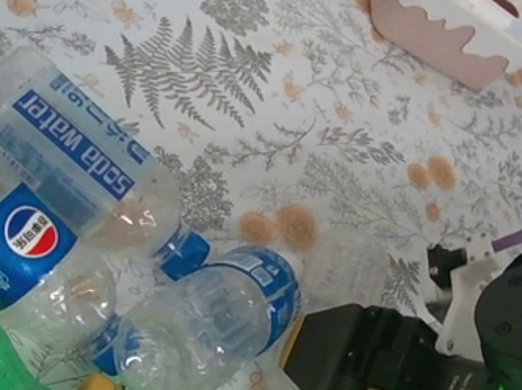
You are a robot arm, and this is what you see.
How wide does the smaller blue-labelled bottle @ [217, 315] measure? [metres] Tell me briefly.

Probably around 0.062 m.

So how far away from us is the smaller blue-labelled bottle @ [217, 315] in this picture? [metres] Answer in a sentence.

It's roughly 0.349 m from the lens.

